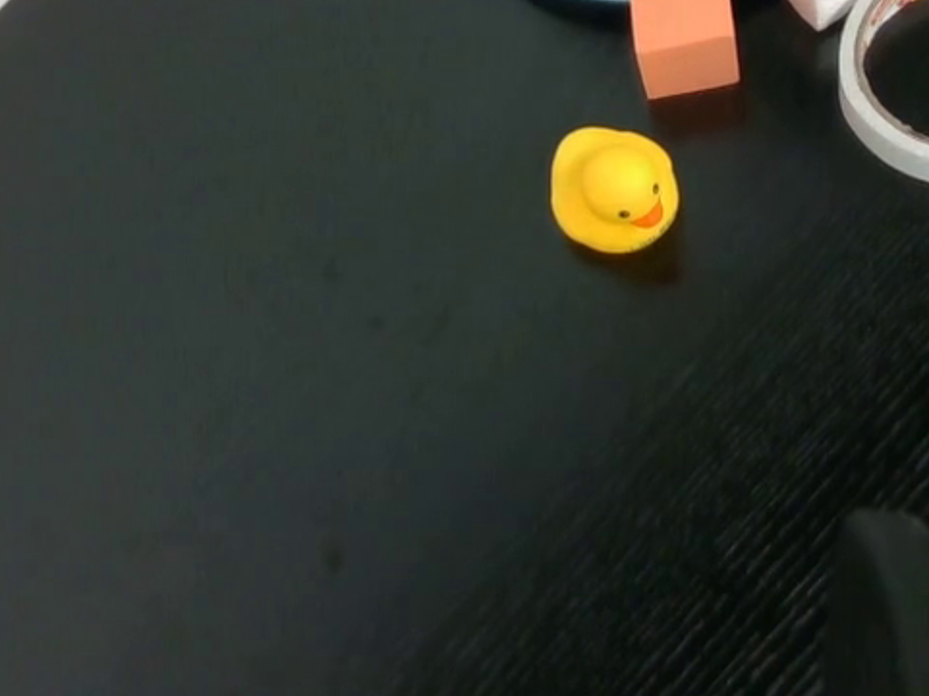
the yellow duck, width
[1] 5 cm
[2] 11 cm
[1] 5 cm

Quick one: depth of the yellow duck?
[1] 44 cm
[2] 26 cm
[1] 44 cm

